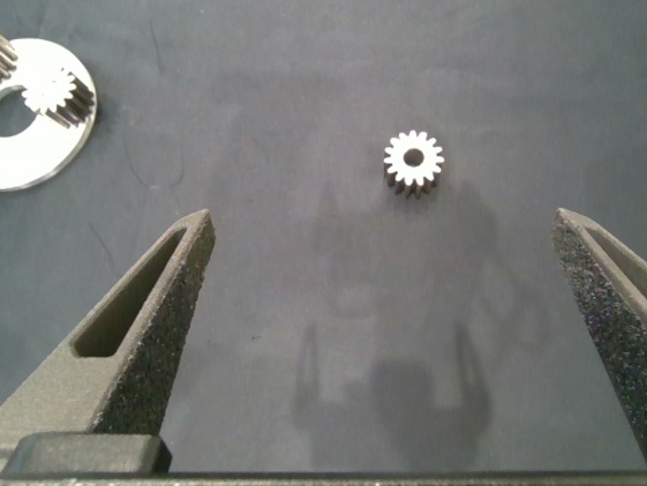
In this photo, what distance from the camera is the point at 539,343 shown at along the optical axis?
0.960 ft

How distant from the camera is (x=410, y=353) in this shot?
0.301 metres

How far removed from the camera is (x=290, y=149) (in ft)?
1.141

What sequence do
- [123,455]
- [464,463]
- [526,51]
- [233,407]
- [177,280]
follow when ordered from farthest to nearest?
[526,51]
[233,407]
[464,463]
[177,280]
[123,455]

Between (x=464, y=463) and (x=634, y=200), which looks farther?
(x=634, y=200)

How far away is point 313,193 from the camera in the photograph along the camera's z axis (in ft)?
1.104

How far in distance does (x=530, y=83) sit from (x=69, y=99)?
0.359m

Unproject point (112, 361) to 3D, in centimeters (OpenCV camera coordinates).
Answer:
(-3.7, 2.1, 7.8)

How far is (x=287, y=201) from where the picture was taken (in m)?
0.337

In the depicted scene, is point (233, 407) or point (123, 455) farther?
point (233, 407)

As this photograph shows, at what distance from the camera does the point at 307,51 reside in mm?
367

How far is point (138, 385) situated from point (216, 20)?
0.380 m

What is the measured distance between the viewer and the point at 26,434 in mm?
67

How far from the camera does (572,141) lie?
32.3 cm

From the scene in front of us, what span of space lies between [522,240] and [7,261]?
0.395 m

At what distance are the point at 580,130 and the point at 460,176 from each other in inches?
3.89

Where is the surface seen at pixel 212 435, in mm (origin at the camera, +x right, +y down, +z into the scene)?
(-76, 133, 304)

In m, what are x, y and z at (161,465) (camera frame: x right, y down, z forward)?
(-0.024, 0.033, 0.066)

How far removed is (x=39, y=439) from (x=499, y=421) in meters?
0.285

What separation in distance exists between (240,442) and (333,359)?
0.276 ft

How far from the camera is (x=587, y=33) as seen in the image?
34.3 cm

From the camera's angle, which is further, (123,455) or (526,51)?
(526,51)

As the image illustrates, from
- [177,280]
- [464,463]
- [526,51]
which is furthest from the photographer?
[526,51]
